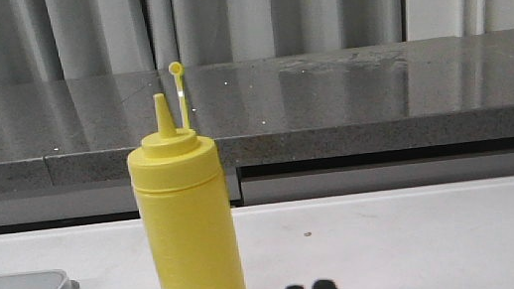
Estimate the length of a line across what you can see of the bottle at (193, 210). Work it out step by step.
Actual size ≈ 6.1 cm
Opposite edges: (144, 225), (229, 200)
Size in pixels = √((229 − 144)² + (225 − 200)²) = 89 px
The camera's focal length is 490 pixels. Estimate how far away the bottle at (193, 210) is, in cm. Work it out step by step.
Distance from the camera = focal length × actual size / size in pixels = 490 × 6.1 / 89 = 33.6 cm
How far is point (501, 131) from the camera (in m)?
0.586
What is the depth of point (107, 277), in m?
0.508
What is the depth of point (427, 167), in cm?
61.7
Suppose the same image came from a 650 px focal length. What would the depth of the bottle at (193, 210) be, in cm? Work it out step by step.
Distance from the camera = focal length × actual size / size in pixels = 650 × 6.1 / 89 = 44.6 cm
